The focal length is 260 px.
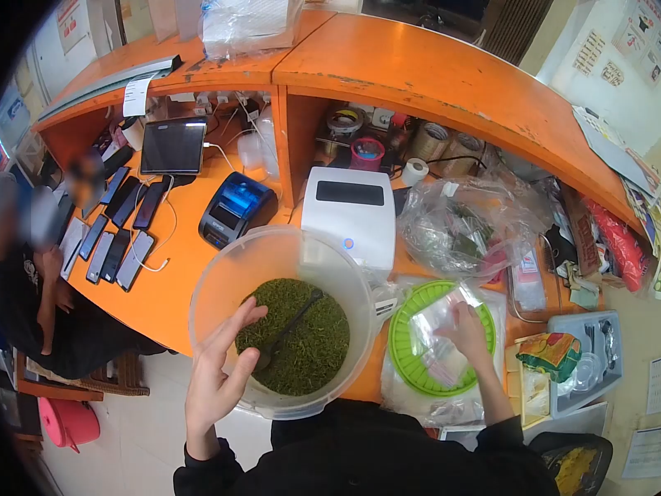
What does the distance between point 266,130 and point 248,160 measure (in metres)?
0.167

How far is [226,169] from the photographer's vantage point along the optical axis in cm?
72.0

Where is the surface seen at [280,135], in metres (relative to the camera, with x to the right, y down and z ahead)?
(-0.096, -0.204, 0.428)

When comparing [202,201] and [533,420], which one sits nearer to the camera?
[533,420]

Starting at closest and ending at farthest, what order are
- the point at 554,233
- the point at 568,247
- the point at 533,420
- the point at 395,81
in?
the point at 395,81 → the point at 533,420 → the point at 568,247 → the point at 554,233

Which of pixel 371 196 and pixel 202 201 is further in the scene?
pixel 202 201

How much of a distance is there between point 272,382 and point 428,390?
30.6cm

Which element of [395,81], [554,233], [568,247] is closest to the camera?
[395,81]

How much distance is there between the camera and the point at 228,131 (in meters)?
0.785

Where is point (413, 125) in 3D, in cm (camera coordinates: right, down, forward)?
(23.0, -35.6, 64.2)

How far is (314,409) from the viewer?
0.833 feet

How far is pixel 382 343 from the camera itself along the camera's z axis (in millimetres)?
504

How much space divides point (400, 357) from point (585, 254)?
60.6 cm

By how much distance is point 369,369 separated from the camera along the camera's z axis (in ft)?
1.563

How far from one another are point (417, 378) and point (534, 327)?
16.40 inches

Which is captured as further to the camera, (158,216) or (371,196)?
(158,216)

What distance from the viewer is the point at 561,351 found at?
0.323m

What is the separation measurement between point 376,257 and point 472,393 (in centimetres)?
37.6

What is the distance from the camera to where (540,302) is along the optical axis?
545 millimetres

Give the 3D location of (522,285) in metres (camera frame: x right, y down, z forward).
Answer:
(0.532, 0.107, 0.558)

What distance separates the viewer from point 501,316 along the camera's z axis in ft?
1.610

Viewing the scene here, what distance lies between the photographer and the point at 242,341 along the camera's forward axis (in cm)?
42.8

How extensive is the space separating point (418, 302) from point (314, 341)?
0.227m
